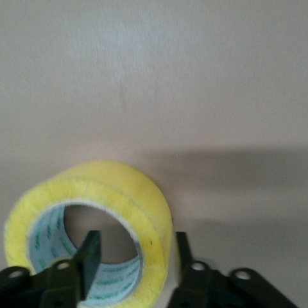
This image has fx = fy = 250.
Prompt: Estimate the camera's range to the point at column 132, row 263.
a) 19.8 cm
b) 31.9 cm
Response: a) 19.8 cm

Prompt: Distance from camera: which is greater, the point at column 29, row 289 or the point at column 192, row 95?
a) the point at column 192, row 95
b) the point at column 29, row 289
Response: a) the point at column 192, row 95

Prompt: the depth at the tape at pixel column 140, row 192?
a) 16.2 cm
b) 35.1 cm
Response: a) 16.2 cm

